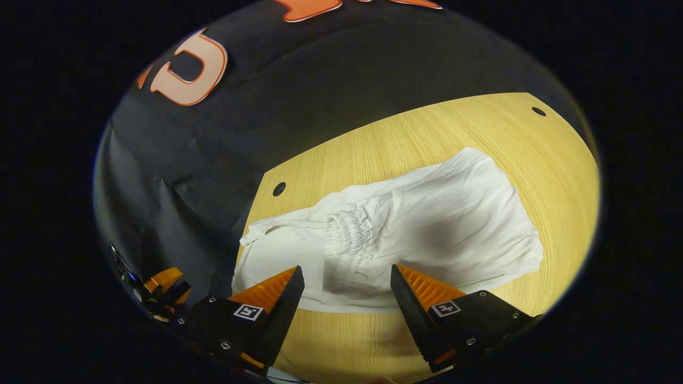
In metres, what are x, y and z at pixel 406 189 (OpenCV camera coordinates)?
(0.102, -0.013, 0.259)

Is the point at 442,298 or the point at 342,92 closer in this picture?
the point at 442,298

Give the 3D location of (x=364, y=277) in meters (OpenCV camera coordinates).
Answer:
(0.029, 0.122, 0.203)

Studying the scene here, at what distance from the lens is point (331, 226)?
8.01 inches

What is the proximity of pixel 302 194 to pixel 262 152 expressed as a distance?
258 mm

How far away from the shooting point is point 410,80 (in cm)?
31.8

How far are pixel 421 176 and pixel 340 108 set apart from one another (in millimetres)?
304

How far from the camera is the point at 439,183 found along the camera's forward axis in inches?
8.66

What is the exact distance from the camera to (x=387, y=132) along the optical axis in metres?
0.410

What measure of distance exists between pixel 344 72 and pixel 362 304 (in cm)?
51.6

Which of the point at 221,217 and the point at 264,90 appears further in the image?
the point at 221,217

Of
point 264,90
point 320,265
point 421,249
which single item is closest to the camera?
point 421,249

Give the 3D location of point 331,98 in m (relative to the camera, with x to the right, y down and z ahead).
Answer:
(-0.030, -0.286, 0.378)

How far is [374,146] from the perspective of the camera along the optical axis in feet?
1.320

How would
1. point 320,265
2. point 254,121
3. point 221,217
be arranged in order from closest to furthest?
point 320,265 → point 254,121 → point 221,217

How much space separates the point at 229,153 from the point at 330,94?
43.2 cm

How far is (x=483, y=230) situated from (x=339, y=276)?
0.194m

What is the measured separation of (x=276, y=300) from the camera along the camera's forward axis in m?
0.087

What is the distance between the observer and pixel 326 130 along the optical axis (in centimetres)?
48.0

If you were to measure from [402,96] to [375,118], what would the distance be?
0.109 metres

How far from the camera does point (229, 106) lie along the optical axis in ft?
1.150

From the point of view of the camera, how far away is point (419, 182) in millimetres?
257

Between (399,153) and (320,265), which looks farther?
(399,153)
